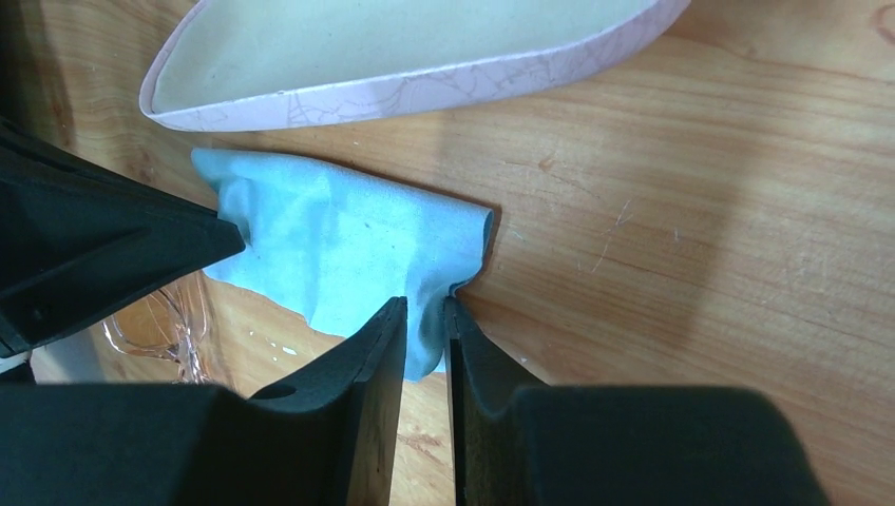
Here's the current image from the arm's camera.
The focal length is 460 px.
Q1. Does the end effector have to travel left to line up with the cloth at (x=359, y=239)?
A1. Yep

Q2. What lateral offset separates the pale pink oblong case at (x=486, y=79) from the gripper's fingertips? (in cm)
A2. Right: 1.3 cm

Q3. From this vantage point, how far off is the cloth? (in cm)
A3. 16.2 cm

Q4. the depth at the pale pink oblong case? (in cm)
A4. 7.9 cm

